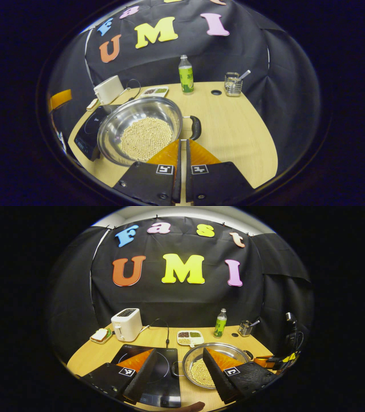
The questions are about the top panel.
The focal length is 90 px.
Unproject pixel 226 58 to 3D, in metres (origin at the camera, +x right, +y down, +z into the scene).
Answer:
(0.326, -0.398, 0.547)

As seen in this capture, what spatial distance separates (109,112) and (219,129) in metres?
0.44

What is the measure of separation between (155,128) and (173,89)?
31.0 cm

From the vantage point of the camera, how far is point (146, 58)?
23.57 inches

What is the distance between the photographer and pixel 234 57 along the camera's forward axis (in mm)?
527

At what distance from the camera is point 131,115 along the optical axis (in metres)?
0.31

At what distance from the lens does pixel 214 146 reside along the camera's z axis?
0.21 metres

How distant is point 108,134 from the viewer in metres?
0.22

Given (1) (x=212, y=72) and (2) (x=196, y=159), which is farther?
(1) (x=212, y=72)

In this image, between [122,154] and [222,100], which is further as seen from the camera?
[222,100]

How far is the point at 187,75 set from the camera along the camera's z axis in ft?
1.28

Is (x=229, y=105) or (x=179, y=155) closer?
(x=179, y=155)

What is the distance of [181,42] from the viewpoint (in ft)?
1.71

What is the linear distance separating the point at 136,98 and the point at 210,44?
658 mm

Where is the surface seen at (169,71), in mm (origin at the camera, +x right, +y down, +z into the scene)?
(-100, -301, 659)

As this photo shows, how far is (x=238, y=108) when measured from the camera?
1.044 feet

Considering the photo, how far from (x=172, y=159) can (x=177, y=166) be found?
0.01 m

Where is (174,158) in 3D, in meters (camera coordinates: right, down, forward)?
(-0.009, 0.070, 0.089)

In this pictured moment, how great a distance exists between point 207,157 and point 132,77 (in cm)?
83.9

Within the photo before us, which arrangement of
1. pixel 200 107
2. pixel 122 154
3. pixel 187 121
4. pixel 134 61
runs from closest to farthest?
pixel 122 154, pixel 187 121, pixel 200 107, pixel 134 61

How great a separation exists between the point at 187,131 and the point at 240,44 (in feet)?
2.52

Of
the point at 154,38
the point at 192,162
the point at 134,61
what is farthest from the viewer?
the point at 134,61

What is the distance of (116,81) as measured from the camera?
548 mm
